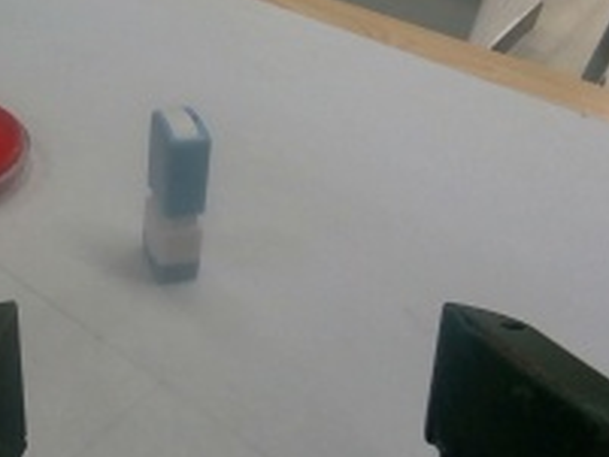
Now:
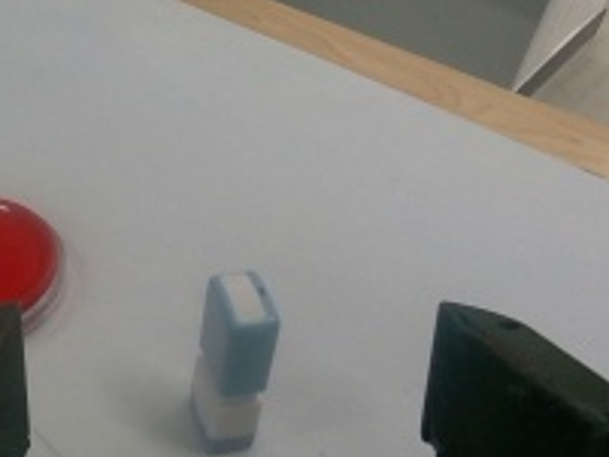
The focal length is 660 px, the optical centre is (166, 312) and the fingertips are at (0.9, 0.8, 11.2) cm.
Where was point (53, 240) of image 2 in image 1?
[20, 131]
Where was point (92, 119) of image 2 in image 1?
[55, 44]
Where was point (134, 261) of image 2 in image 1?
[93, 150]
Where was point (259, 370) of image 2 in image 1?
[196, 191]
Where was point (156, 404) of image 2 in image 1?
[113, 249]
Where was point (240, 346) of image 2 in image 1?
[177, 164]
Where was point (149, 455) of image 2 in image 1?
[109, 287]
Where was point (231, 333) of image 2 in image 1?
[168, 150]
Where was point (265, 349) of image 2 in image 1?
[199, 168]
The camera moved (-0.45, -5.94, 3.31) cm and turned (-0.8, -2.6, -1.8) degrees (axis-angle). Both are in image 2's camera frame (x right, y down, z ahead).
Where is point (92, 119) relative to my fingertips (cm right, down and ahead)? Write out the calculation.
Same point in image 1: (55, 44)
Lens distortion: small
Without the rotation = (55, 44) rotated by (0.8, 2.6, 1.8) degrees = (94, 32)
Shift in y = 32 - 119 = -87 px
Pixels from centre = 32 - 312 = -280 px
Depth = (focal length * move down - pixels from centre * move ahead) / shift = (660 * (-5.94) - (-280) * 3.31) / (-87) = (-3920.4 - (-926.8)) / (-87) = -2993.6 / (-87) = 34.4 cm
Right of the camera = (x - centre x) * depth / focal length = (92 - 166) * 34.4 / 660 = -3.9 cm
Down from the camera = (y - centre y) * depth / focal length = (119 - 312) * 34.4 / 660 = -10.1 cm
Offset = (right, down, depth) - fingertips = (-3.9, -10.1, 34.4) - (0.9, 0.8, 11.2) = (-4.8, -10.9, 23.2) cm
If I closed now, would that point be between the fingertips? no
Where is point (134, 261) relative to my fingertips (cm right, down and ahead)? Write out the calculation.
Same point in image 1: (93, 150)
Lens distortion: small
Without the rotation = (93, 150) rotated by (0.8, 2.6, 1.8) degrees = (128, 139)
Shift in y = 139 - 261 = -122 px
Pixels from centre = 139 - 312 = -173 px
Depth = (focal length * move down - pixels from centre * move ahead) / shift = (660 * (-5.94) - (-173) * 3.31) / (-122) = (-3920.4 - (-572.63)) / (-122) = -3347.77 / (-122) = 27.4 cm
Right of the camera = (x - centre x) * depth / focal length = (134 - 166) * 27.4 / 660 = -1.3 cm
Down from the camera = (y - centre y) * depth / focal length = (261 - 312) * 27.4 / 660 = -2.1 cm
Offset = (right, down, depth) - fingertips = (-1.3, -2.1, 27.4) - (0.9, 0.8, 11.2) = (-2.2, -2.9, 16.2) cm
If I closed now, would that point be between the fingertips? no
